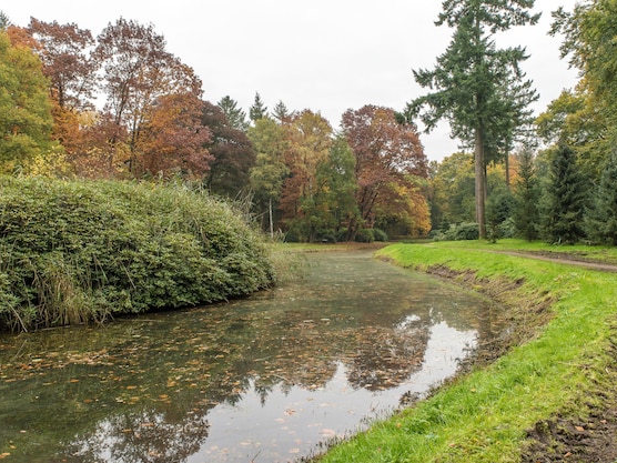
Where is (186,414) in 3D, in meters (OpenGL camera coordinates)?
(-1.30, -1.96, -4.69)

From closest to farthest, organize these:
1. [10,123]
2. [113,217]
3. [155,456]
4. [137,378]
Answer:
[155,456], [137,378], [113,217], [10,123]

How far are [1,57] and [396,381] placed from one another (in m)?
24.1

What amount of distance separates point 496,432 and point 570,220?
755 inches

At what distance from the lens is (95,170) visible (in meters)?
16.5

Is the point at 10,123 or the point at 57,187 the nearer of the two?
the point at 57,187

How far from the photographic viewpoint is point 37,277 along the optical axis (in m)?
8.57

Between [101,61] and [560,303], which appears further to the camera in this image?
[101,61]

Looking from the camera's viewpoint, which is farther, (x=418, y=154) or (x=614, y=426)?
(x=418, y=154)

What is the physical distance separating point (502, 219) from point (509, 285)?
21661mm

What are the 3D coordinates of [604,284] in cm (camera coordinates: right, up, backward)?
(617, -111, -929)

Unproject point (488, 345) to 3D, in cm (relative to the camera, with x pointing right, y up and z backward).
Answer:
(295, -187, -725)

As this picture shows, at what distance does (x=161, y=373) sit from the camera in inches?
234

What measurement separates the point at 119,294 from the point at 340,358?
5492mm

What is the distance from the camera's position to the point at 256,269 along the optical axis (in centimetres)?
1303

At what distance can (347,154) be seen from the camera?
41.9m

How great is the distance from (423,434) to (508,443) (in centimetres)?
70

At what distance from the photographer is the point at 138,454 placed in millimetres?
3862

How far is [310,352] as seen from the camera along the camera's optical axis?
6970 millimetres

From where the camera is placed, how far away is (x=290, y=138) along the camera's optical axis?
4226 centimetres

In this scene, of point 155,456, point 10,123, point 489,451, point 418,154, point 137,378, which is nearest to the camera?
point 489,451

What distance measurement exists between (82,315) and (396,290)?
28.6 ft

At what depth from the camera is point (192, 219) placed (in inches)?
469
